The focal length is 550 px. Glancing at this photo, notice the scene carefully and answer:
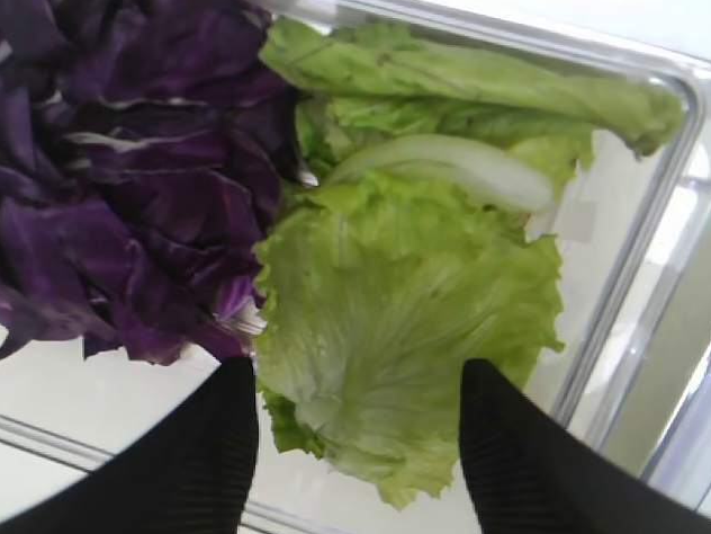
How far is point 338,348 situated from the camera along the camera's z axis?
151mm

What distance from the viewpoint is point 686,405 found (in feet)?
0.555

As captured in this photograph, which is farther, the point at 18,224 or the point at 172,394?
the point at 172,394

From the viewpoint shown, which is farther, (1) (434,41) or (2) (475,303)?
(2) (475,303)

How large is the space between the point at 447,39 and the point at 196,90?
6.6cm

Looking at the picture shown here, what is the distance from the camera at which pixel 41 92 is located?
133 mm

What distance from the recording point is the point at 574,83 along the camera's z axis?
4.22 inches

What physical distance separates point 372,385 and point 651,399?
3.36 inches

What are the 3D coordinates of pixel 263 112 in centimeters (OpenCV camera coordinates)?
(-2.4, -4.0, 14.3)

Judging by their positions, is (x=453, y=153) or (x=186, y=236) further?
(x=186, y=236)

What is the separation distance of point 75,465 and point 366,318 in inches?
6.02

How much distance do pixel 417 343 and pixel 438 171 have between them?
0.047 m

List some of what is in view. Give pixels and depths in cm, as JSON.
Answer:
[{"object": "ruffled green lettuce", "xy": [413, 302], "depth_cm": 14.0}, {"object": "purple cabbage", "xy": [122, 188], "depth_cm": 14.2}]

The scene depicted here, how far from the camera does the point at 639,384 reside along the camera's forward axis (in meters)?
0.166

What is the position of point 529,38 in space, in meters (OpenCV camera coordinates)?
(0.034, -0.045, 0.107)

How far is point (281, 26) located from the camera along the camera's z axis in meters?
0.122

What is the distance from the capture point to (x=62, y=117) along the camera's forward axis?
0.435ft

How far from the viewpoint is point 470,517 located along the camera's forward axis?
7.83 inches
